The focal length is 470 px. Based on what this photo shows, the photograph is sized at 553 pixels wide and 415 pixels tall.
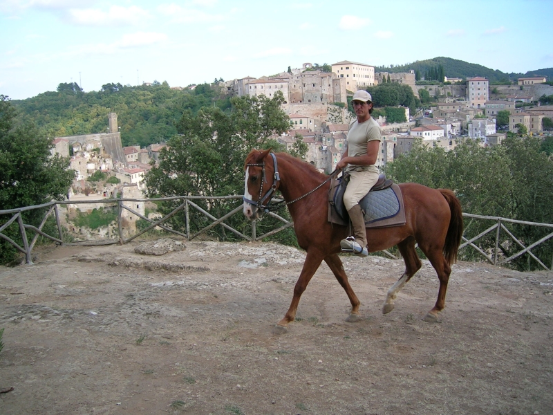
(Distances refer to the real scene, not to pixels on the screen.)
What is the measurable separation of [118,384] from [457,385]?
109 inches

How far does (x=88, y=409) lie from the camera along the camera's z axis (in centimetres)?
340

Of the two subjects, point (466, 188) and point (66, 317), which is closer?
point (66, 317)

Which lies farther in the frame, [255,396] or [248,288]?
[248,288]

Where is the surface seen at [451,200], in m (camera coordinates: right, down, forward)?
(2.12, -0.08, 5.71)

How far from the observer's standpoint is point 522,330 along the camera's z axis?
5.12 m

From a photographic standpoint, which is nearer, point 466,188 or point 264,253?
point 264,253

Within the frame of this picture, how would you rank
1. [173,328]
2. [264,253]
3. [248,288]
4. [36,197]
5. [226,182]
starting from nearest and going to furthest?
[173,328] → [248,288] → [264,253] → [36,197] → [226,182]

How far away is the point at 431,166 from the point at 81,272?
60.7 ft

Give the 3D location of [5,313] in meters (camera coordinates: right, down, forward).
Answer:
(-3.05, 1.19, 5.31)

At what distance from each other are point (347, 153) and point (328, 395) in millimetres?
2758

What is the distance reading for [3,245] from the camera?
10086 millimetres

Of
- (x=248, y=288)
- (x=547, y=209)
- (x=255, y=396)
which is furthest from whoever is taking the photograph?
(x=547, y=209)

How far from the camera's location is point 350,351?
14.8 ft

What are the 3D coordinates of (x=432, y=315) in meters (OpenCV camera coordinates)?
(1.79, 1.25, 5.43)

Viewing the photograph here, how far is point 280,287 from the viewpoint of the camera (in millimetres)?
6852

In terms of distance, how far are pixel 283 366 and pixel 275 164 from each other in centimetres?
211

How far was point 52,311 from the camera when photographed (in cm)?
537

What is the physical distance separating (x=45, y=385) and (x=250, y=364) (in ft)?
5.44

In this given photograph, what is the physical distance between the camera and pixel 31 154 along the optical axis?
11.9 metres

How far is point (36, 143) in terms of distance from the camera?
12.2 m

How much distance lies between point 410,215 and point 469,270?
318 centimetres

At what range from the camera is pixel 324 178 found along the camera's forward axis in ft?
17.5
